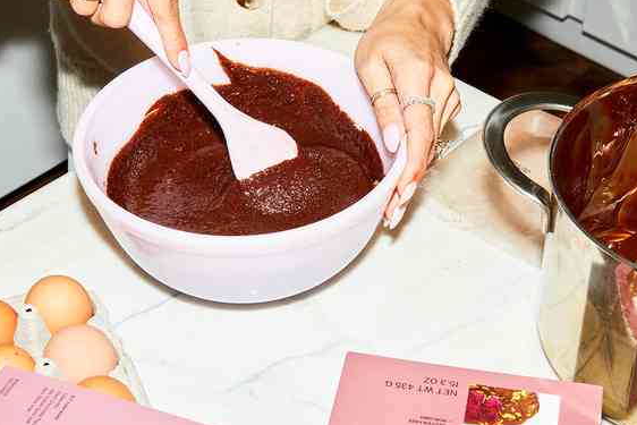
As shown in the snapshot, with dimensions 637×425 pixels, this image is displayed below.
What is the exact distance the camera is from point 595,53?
271 cm

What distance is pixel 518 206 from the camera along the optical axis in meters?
1.05

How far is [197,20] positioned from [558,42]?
176 centimetres

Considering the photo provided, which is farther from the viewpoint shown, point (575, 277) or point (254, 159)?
point (254, 159)

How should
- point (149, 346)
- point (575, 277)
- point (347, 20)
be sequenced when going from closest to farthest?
point (575, 277) → point (149, 346) → point (347, 20)

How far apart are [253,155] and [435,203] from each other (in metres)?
0.21

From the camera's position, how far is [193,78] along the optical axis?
93 cm

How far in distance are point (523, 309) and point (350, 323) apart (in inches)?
6.1

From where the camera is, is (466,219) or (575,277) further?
(466,219)

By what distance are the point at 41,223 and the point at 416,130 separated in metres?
0.38

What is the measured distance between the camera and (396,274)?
0.98 meters

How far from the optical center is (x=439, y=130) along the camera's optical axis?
0.98 m

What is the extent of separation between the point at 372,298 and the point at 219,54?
11.0 inches

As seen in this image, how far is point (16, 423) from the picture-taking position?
782mm

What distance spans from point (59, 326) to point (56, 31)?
46cm

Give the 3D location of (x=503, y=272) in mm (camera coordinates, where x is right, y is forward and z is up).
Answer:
(172, 986, -56)

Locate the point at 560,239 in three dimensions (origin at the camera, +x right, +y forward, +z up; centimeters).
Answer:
(18, 78, -2)

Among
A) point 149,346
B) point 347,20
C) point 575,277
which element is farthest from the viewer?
point 347,20

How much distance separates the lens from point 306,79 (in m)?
1.02

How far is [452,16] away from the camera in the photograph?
1.11m

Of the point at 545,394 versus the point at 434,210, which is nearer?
the point at 545,394

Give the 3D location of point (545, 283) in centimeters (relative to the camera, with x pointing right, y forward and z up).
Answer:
(18, 84, -6)

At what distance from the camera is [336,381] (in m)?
0.88
